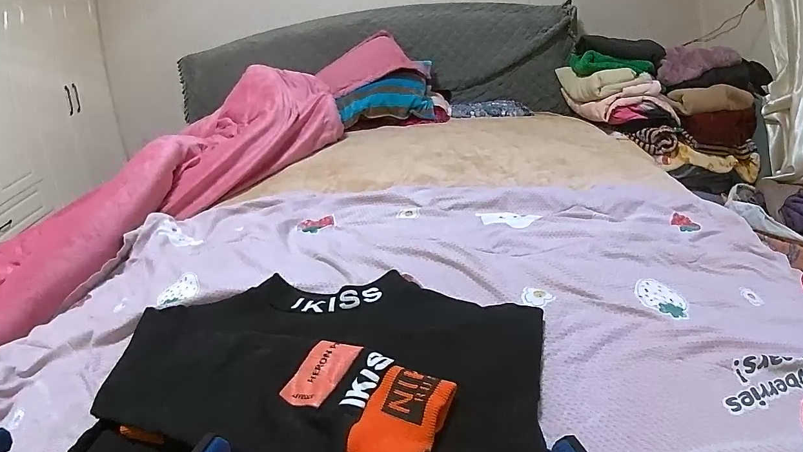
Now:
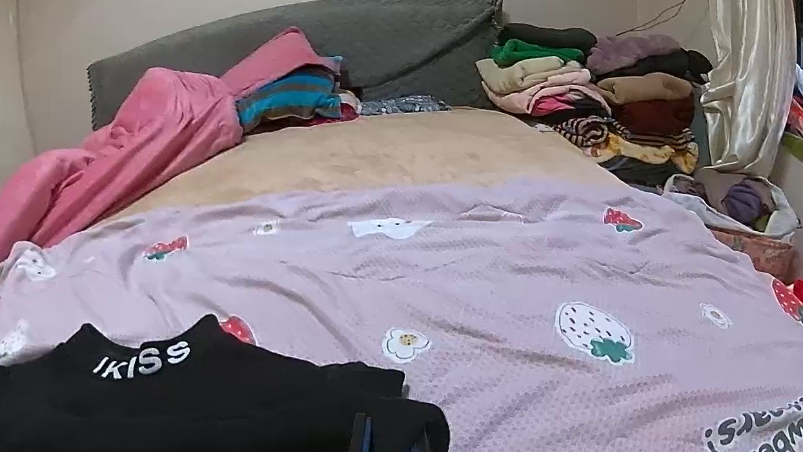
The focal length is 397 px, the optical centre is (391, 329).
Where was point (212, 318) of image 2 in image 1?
[395, 272]
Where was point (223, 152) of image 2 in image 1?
[329, 146]
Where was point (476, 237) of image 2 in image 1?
[575, 229]
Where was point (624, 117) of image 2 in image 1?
[692, 127]
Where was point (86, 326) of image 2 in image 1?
[276, 275]
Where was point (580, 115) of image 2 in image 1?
[652, 124]
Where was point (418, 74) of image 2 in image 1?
[502, 80]
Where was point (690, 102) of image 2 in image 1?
[752, 113]
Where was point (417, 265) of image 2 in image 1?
[536, 247]
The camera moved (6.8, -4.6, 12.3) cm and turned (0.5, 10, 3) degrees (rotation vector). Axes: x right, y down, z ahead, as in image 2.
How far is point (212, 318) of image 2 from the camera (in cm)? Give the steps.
Same point in image 1: (395, 272)
Lens distortion: too large to triangulate
Estimated depth ~ 28.3 cm
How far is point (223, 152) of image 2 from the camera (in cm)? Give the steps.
Same point in image 1: (329, 146)
Lens distortion: too large to triangulate
Estimated depth ~ 111.9 cm
